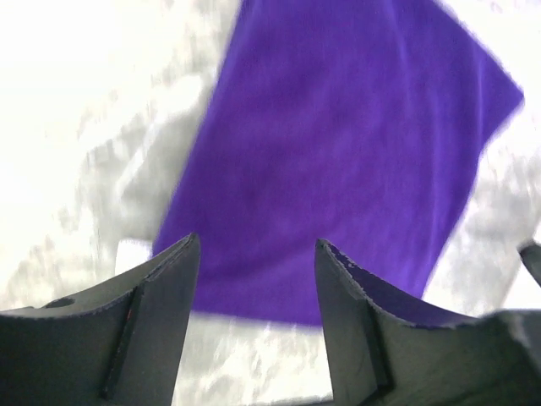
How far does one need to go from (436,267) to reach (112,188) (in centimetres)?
34.7

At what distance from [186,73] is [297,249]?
157 millimetres

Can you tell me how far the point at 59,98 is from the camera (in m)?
0.178

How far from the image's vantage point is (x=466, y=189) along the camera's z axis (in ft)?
1.159

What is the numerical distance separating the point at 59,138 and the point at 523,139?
455 mm

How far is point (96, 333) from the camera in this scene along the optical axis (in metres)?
0.063

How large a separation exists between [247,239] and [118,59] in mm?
144

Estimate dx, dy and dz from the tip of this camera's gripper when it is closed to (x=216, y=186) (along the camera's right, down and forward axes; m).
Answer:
(-0.030, -0.031, 0.080)

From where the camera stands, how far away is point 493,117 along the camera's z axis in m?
0.338

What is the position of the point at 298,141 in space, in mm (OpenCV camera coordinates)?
(22, -47, 244)

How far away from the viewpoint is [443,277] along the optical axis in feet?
1.276

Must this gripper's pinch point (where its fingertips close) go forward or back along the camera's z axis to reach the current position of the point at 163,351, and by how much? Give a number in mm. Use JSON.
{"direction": "back", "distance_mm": 47}

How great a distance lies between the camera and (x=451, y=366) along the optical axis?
44 millimetres

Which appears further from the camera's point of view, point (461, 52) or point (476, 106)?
point (476, 106)

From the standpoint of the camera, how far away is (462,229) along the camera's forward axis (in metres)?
0.377

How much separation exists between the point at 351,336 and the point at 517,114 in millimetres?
395

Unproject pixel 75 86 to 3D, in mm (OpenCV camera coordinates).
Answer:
(-106, -65, 179)

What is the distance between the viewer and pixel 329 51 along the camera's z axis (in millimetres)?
235

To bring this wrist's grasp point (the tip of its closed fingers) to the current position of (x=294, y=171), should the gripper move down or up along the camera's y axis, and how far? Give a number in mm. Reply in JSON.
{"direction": "up", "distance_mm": 43}

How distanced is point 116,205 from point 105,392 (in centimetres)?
15.4

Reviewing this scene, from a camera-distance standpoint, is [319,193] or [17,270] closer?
[17,270]

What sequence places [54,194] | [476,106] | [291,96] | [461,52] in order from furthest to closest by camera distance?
[476,106] > [461,52] > [291,96] > [54,194]

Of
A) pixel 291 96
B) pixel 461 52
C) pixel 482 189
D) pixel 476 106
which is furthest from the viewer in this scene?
pixel 482 189

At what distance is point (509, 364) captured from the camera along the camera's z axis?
34 mm

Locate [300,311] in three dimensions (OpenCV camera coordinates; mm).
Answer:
(28, 97, 301)

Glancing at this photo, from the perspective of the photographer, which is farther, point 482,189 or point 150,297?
point 482,189

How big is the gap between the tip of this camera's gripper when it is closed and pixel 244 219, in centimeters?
9.7
